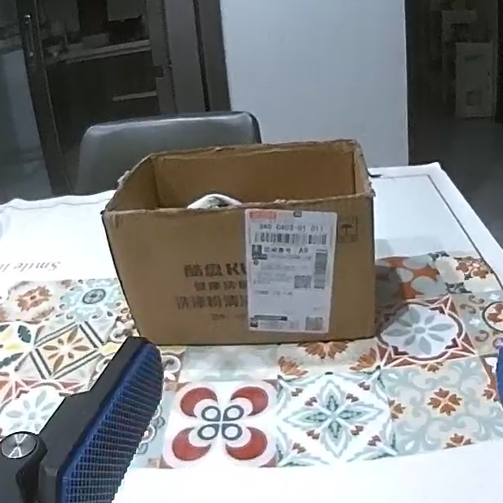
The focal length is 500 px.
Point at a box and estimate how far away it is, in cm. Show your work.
Position in the image: (191, 275)
Edges: (110, 250), (373, 239)
Apparent span = sqrt((373 - 110)^2 + (250 - 239)^2) = 263 px
Physical span ≈ 23.2 cm
Distance = focal length * physical span / apparent span = 500 * 23.2 / 263 = 44.1 cm
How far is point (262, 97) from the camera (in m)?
1.641
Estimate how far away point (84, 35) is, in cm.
355.5
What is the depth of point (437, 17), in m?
3.728
